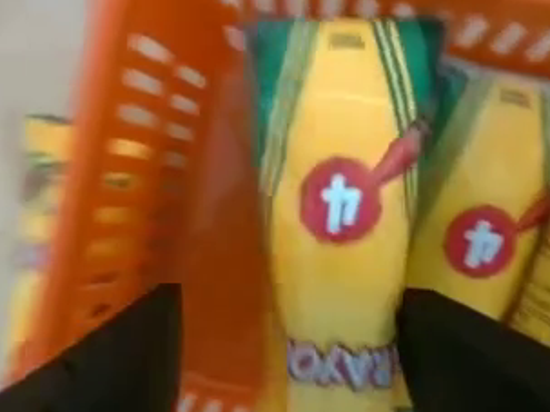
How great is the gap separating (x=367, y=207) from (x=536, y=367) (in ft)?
0.114

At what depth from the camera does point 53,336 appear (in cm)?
10.4

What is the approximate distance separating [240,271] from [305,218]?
0.066 m

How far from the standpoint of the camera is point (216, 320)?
160 millimetres

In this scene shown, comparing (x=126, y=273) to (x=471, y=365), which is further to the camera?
(x=126, y=273)

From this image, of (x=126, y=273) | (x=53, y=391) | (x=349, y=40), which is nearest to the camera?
(x=53, y=391)

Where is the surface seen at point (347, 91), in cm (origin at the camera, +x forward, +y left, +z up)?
(9.6, -1.1, 1.8)

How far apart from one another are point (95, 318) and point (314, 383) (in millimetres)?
47

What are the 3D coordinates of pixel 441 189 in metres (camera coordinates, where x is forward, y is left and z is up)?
(0.111, -0.030, 0.003)

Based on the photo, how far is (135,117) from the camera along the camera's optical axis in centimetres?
11.5

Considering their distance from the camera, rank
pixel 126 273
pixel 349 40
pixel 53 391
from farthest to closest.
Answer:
pixel 126 273, pixel 349 40, pixel 53 391

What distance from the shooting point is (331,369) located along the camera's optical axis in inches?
3.98

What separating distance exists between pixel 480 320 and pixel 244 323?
85mm

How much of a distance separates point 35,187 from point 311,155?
97mm

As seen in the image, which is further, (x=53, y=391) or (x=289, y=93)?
(x=289, y=93)

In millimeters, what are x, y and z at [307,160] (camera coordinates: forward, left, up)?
(96, -5, 7)

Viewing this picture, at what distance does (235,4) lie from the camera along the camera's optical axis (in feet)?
0.399

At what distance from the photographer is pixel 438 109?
111mm

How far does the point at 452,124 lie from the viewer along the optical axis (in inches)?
4.33

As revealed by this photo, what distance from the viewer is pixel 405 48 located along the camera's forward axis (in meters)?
0.098

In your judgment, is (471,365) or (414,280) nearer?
(471,365)

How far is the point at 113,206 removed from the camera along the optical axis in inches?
4.55

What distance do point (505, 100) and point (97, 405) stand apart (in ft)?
0.283
